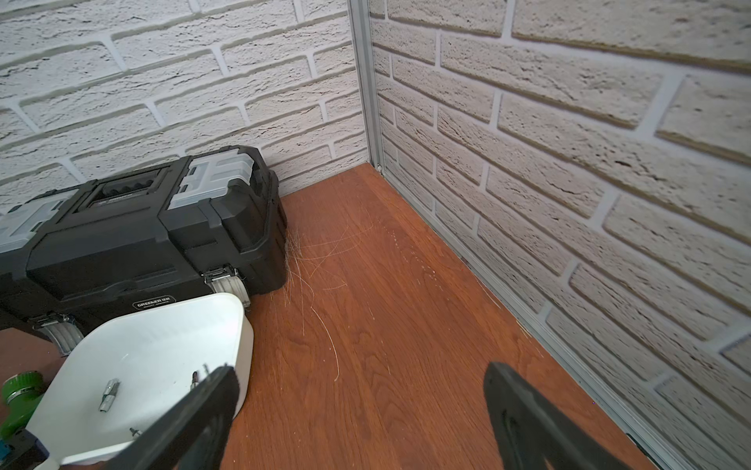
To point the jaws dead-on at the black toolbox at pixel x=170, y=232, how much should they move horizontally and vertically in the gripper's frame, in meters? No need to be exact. In gripper coordinates, pointing the fingers straight at the black toolbox at pixel x=170, y=232 calls for a shift of 0.25 m left and 0.07 m down.
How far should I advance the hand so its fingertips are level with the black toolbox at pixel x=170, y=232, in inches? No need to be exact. Close to 9 in.
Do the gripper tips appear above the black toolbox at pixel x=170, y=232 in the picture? No.
